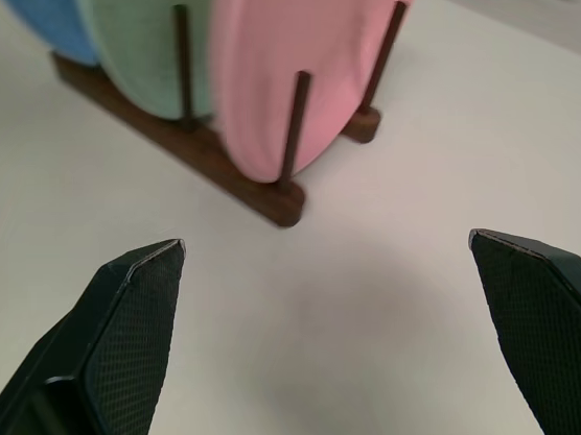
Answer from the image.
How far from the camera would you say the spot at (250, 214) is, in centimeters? 26.0 cm
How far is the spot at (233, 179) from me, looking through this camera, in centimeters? 25.4 cm
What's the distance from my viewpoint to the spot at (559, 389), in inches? 2.7 in
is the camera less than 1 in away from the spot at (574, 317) no
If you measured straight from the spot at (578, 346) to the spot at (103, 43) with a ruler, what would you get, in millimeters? 211 mm
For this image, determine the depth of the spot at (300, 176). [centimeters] 28.3 cm
